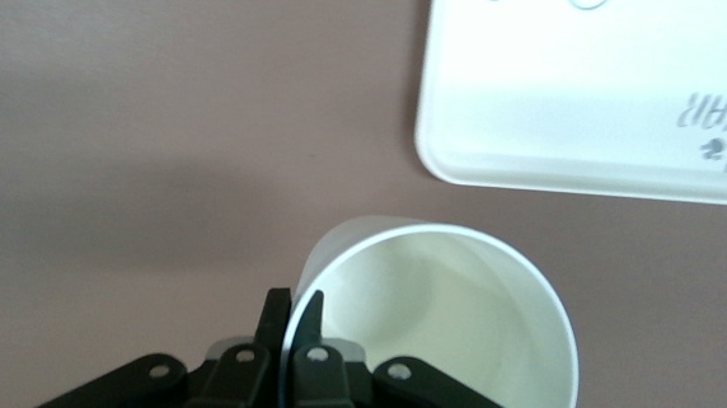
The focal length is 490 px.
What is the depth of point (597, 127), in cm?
32.3
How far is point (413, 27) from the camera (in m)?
0.307
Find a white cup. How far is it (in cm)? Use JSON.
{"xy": [442, 295], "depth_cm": 19.7}
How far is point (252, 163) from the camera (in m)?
0.318
